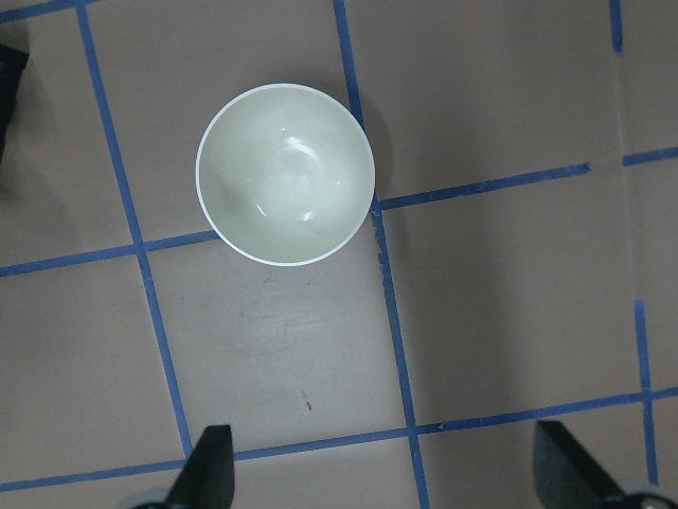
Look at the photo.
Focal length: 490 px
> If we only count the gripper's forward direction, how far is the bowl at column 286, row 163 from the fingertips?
Looking down the gripper's axis, the fingertips are behind the bowl by 324 millimetres.
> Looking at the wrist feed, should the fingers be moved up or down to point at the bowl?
For the fingers to point right at the bowl, the wrist-cam view says move up.
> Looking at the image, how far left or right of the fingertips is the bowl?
The side-to-side move that centers the gripper on the bowl is 68 millimetres to the left.
